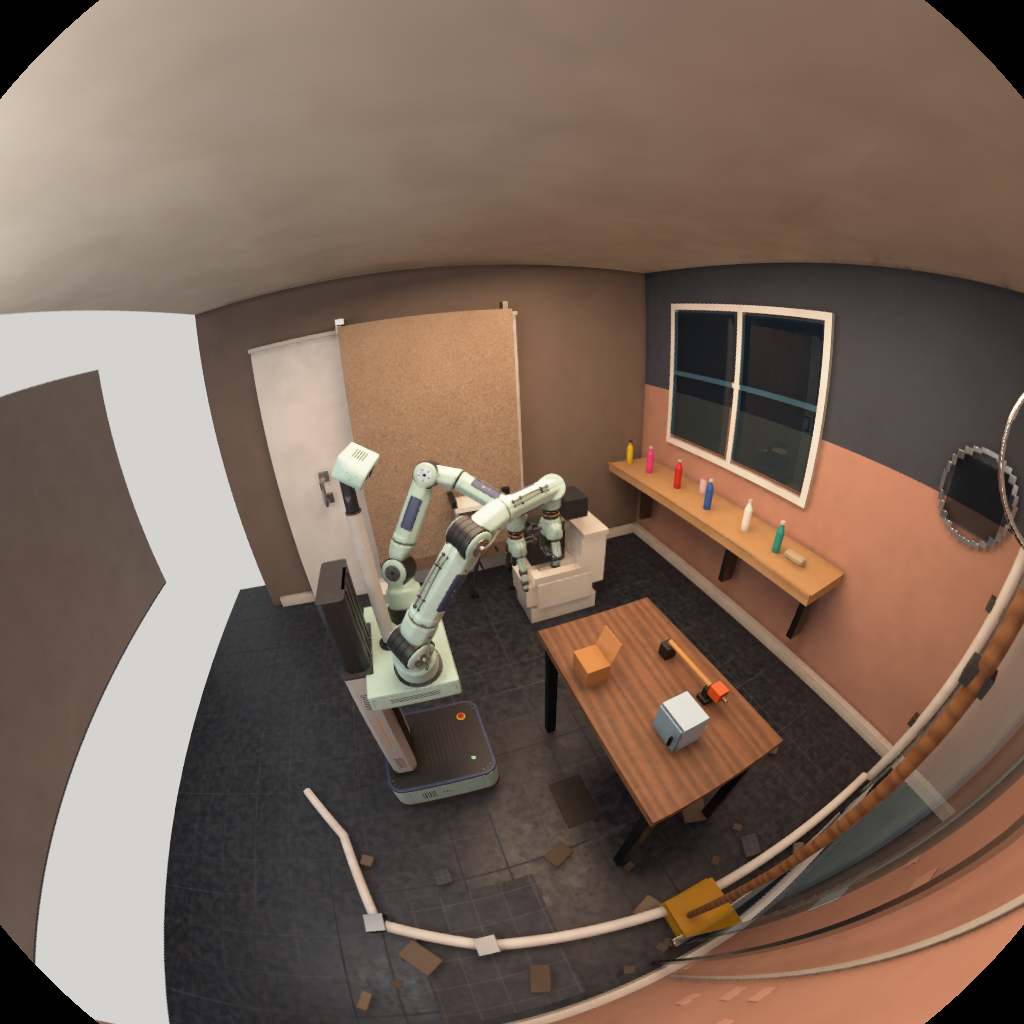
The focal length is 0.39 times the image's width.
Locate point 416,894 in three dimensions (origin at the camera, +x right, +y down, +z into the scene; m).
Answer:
(-0.438, 1.754, 1.176)

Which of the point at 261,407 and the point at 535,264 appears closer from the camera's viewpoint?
the point at 261,407

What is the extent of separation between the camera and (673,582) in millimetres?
3247

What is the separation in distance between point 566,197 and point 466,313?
4.618 feet

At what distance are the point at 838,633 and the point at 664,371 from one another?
97.81 inches

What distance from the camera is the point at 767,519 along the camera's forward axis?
236.3cm

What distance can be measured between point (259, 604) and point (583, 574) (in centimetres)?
296.9

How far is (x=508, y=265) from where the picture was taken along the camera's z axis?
2640 mm

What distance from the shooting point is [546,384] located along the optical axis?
3.152m

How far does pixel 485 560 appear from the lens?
358.9cm

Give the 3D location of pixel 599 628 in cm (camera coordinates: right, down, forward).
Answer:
(40.1, 53.4, 173.5)

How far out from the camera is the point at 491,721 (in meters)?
2.146

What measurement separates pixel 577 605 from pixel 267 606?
280.2 cm

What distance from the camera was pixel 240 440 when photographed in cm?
252.5

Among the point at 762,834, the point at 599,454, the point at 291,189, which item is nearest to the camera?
the point at 291,189

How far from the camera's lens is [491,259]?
240.0cm

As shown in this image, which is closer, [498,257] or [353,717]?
[353,717]

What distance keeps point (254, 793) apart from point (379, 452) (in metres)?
2.403

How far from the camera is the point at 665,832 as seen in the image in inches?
54.99

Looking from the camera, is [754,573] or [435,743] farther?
[754,573]

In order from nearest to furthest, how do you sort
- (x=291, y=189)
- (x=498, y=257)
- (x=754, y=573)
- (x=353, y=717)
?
1. (x=291, y=189)
2. (x=353, y=717)
3. (x=498, y=257)
4. (x=754, y=573)

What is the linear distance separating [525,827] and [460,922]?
1.973ft

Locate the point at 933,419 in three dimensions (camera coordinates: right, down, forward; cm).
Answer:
(202.7, -44.5, 108.7)
